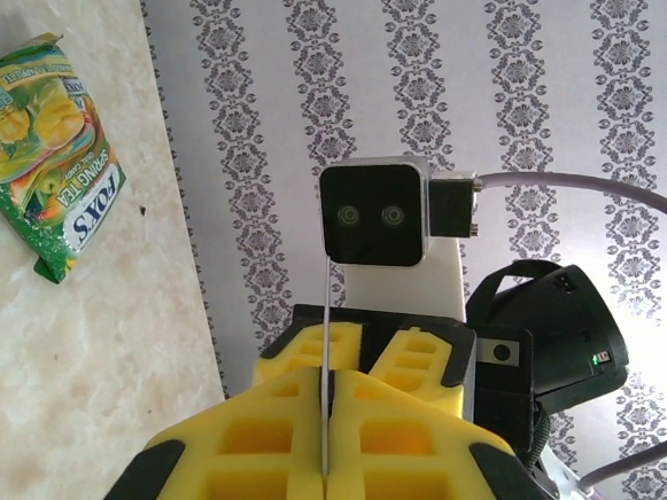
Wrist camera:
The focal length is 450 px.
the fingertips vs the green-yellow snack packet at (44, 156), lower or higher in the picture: lower
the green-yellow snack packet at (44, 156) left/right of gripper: left
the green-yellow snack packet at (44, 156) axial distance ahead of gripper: 24 centimetres
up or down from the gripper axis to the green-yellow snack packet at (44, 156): down
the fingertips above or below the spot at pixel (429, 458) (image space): above
